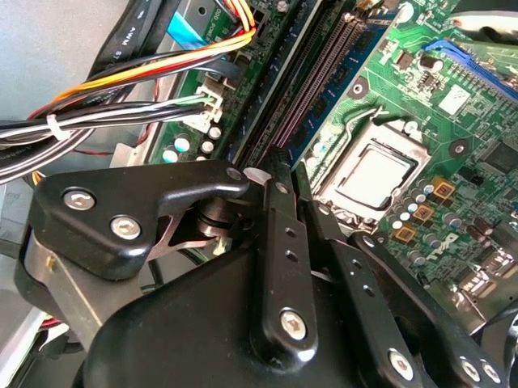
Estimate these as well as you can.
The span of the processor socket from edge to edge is 55 millimetres.
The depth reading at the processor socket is 180 millimetres.
